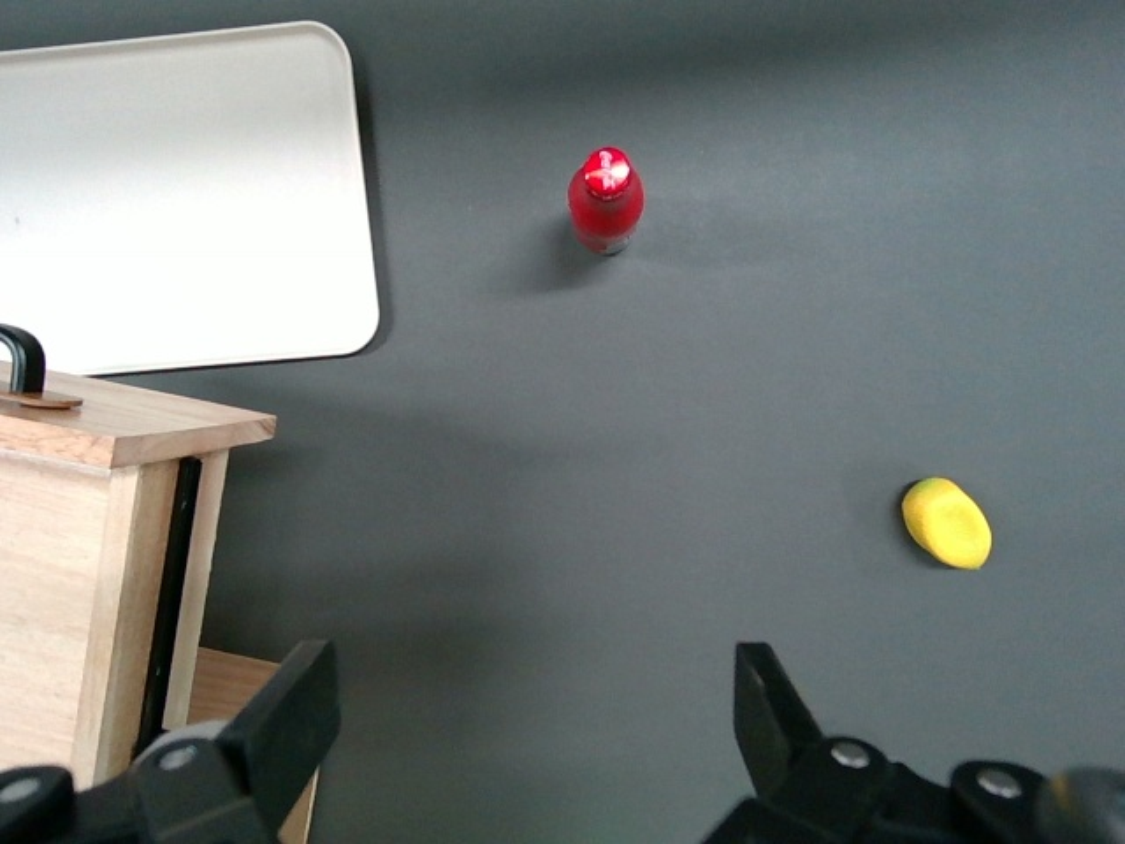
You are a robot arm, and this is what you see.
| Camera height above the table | 58.4 cm. |
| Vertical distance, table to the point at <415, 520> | 0.0 cm. |
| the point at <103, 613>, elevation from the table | 27.3 cm. |
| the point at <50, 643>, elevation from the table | 24.6 cm. |
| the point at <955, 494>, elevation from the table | 2.6 cm. |
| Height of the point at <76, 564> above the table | 24.8 cm. |
